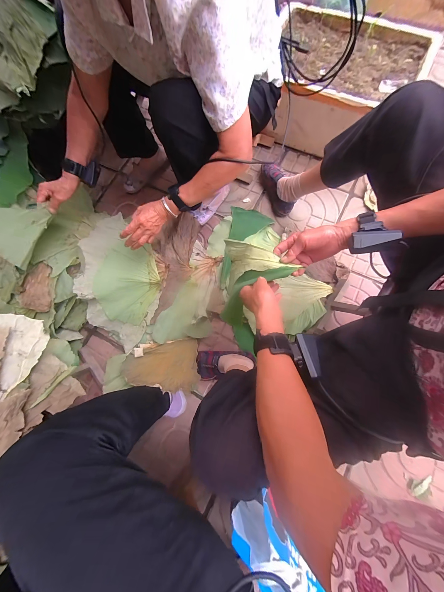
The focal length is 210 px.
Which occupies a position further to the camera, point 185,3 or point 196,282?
point 196,282

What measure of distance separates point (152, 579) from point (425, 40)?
1477 millimetres

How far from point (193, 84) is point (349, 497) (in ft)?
2.107

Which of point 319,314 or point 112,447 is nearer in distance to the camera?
point 112,447

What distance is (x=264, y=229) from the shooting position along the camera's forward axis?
0.789 metres

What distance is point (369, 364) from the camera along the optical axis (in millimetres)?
319

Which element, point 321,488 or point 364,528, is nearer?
point 364,528

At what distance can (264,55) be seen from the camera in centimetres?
49.7

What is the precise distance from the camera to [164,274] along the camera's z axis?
70.1cm

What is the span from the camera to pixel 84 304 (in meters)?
0.739

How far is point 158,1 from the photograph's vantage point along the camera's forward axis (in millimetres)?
319

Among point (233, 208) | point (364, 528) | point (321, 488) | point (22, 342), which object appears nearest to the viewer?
point (364, 528)

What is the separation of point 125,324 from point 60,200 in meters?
0.420

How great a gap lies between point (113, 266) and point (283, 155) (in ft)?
2.645

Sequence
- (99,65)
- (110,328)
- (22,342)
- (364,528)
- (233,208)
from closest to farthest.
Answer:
1. (364,528)
2. (22,342)
3. (99,65)
4. (110,328)
5. (233,208)

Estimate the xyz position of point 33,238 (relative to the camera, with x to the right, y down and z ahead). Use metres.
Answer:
(-0.536, -0.163, 0.593)

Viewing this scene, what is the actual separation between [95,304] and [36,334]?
244mm

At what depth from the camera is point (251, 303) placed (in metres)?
0.374

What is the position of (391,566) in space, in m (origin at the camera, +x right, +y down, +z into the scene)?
(0.102, 0.164, 0.126)

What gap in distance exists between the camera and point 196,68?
0.379 meters

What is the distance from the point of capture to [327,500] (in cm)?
16.7

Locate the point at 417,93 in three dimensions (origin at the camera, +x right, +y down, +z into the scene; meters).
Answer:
(0.362, -0.375, 0.385)

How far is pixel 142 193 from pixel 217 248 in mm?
397
